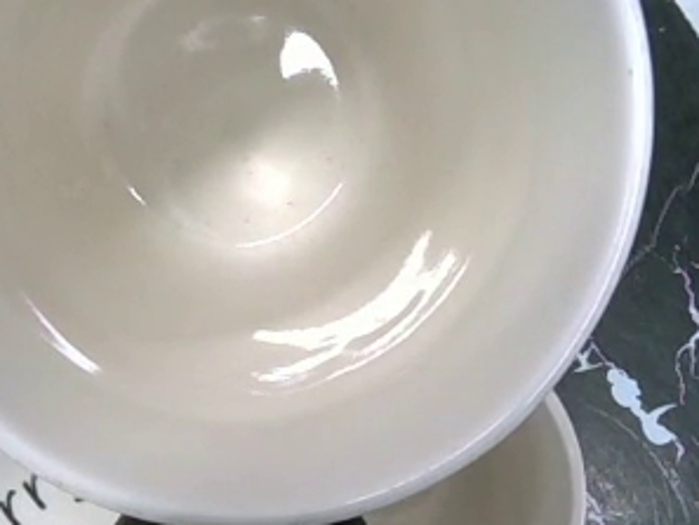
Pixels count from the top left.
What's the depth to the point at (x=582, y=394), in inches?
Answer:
~12.6 inches
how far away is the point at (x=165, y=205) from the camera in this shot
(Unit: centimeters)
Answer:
~14.3 centimeters
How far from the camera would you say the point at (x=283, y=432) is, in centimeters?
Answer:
~12.2 centimeters
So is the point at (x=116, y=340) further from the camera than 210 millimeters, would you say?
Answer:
no
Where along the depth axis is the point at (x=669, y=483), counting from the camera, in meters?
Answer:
~0.318 meters
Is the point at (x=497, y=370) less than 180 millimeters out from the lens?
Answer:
yes
